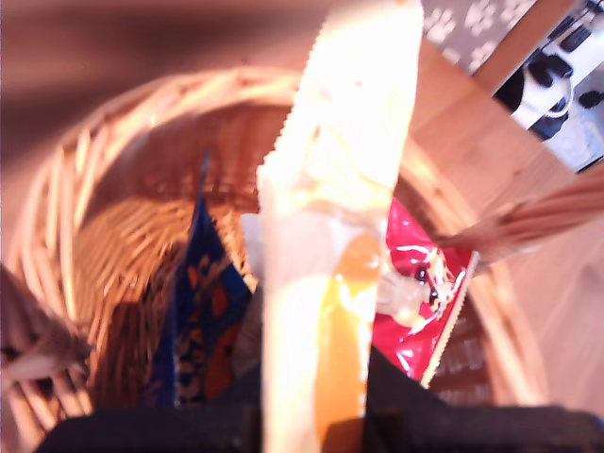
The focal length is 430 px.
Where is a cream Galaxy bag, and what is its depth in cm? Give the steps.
Position in the image: (327, 176)
Opposite edges: (261, 213), (385, 233)
Apparent size = √((385 - 261)² + (233 - 213)²) = 126 px
Real size ≈ 2.3 cm
Depth = focal length × real size / apparent size = 430 × 2.3 / 126 = 7.8 cm
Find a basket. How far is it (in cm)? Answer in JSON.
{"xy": [128, 230], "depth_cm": 22.2}
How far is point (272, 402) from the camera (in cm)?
6.6
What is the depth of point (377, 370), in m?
0.09
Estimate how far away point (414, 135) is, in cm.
39.3
